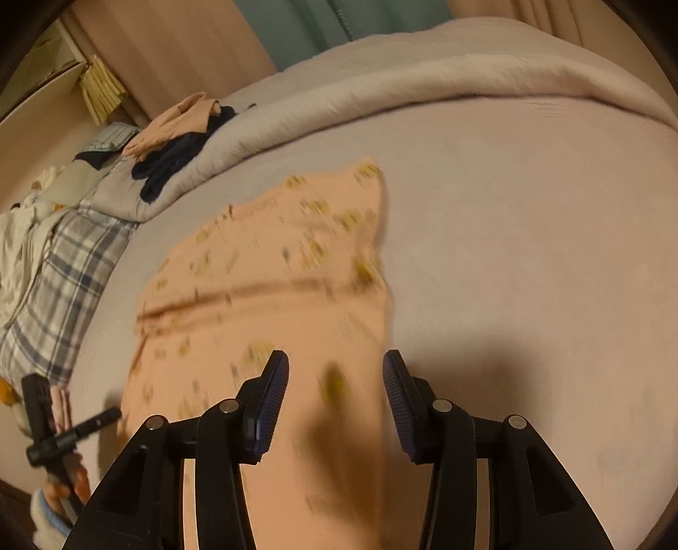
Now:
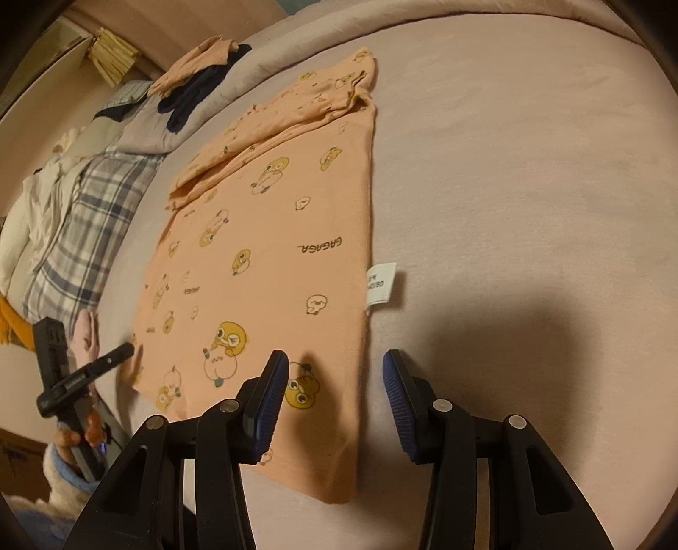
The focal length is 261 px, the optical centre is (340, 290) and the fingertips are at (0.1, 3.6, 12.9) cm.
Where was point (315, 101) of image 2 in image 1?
[307, 248]
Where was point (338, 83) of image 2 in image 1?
[337, 228]
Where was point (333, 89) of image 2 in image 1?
[331, 235]
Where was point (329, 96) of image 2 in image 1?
[326, 249]
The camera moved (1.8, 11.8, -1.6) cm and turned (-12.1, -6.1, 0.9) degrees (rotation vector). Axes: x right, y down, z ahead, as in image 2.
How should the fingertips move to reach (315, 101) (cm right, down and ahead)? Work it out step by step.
In image 1: (307, 248)
Lens distortion: too large to triangulate
Depth by eye ≈ 21.7 cm
Right of the camera ≈ -2.6 cm
Down from the camera ≈ -19.5 cm
Offset = (right, down, depth) - fingertips = (-2.6, -19.5, 21.7) - (0.1, 3.6, 12.9) = (-2.7, -23.1, 8.8) cm
Would closing now pinch that exact spot? no
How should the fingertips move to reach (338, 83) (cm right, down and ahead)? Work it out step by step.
In image 1: (337, 228)
Lens distortion: too large to triangulate
Depth by eye ≈ 21.2 cm
Right of the camera ≈ -0.2 cm
Down from the camera ≈ -21.8 cm
Offset = (right, down, depth) - fingertips = (-0.2, -21.8, 21.2) - (0.1, 3.6, 12.9) = (-0.3, -25.4, 8.3) cm
Would closing now pinch that exact spot? no
